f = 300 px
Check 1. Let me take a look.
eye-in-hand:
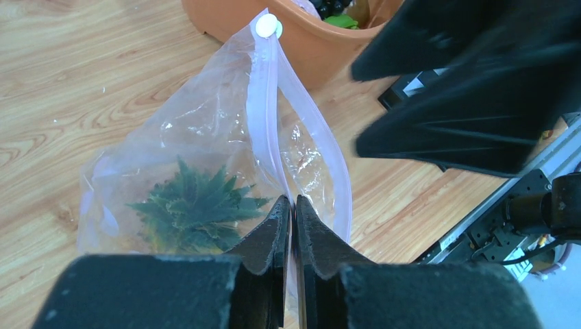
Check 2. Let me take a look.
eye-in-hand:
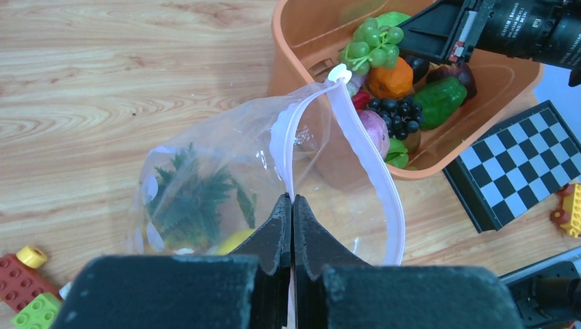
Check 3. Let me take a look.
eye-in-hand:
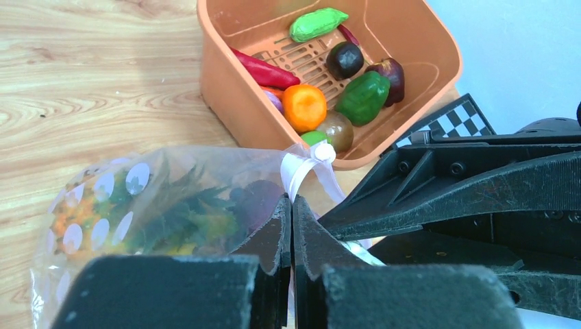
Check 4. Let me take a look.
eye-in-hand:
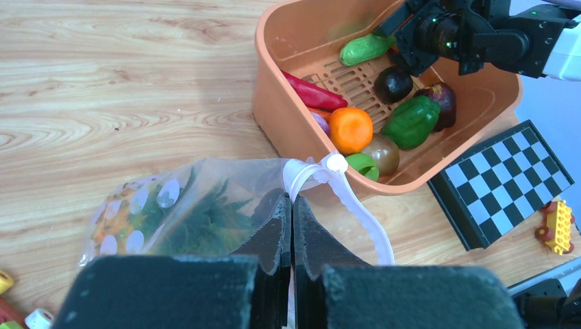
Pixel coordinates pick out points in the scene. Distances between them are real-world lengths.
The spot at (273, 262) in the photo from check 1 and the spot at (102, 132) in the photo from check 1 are 367 mm apart.
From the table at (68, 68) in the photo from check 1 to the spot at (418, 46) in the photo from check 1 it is 400 mm.
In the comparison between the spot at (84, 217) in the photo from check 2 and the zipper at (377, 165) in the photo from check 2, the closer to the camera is the zipper at (377, 165) in the photo from check 2.
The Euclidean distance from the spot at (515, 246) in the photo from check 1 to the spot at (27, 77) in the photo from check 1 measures 717 mm.
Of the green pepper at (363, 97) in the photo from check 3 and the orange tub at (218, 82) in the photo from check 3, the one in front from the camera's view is the orange tub.
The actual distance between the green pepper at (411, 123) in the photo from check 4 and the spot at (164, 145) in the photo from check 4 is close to 378 mm.
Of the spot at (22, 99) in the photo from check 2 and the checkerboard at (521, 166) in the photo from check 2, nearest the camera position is the spot at (22, 99) in the photo from check 2.
